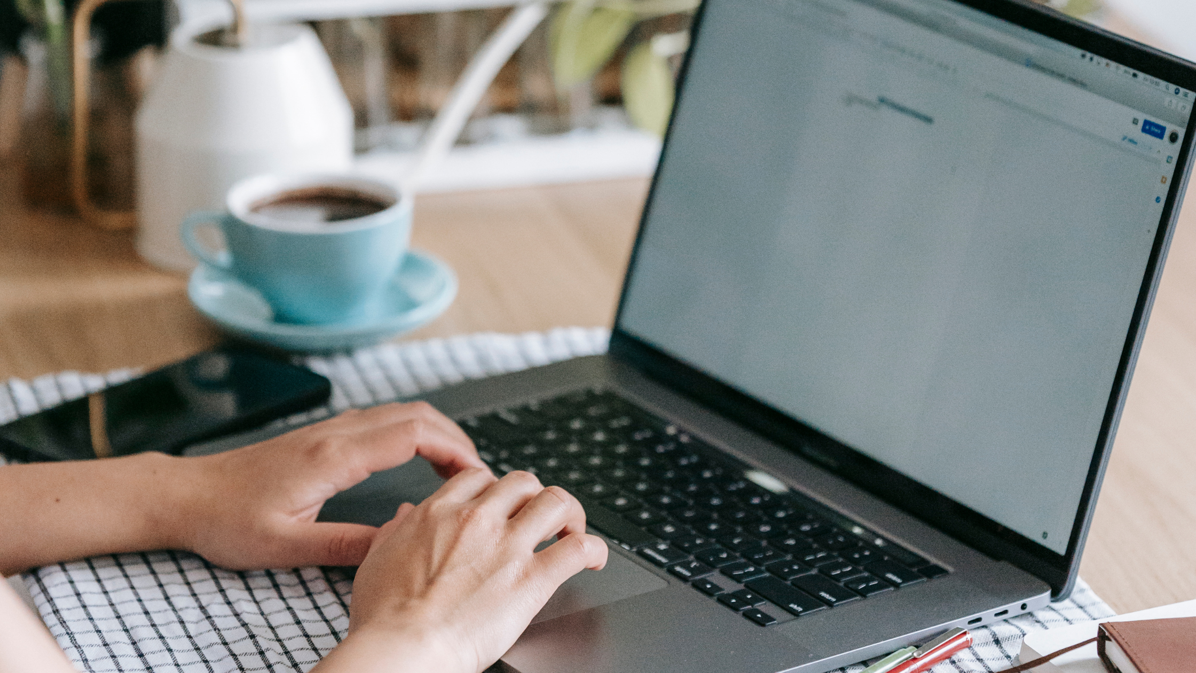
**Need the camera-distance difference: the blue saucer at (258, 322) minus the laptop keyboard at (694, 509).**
The blue saucer at (258, 322) is farther by 18.1 cm.

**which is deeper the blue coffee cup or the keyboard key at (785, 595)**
That's the blue coffee cup.

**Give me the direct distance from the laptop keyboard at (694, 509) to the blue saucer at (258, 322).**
My estimate is 30.7 cm.

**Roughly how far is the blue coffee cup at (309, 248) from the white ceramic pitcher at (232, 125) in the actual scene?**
Close to 12.6 cm.

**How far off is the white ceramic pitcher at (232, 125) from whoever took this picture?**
109.0 cm or so.

